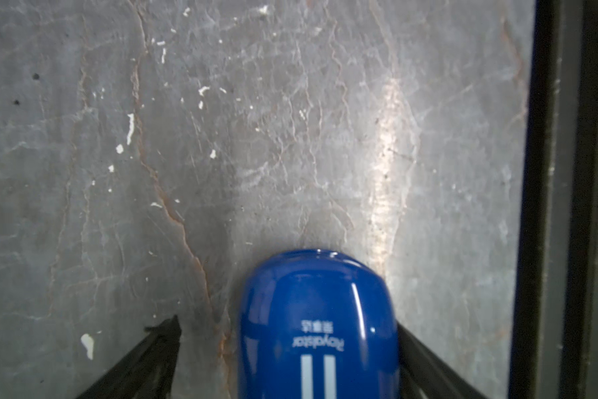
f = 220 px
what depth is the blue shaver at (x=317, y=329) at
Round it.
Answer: around 0.07 m
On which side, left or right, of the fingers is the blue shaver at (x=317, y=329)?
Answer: right
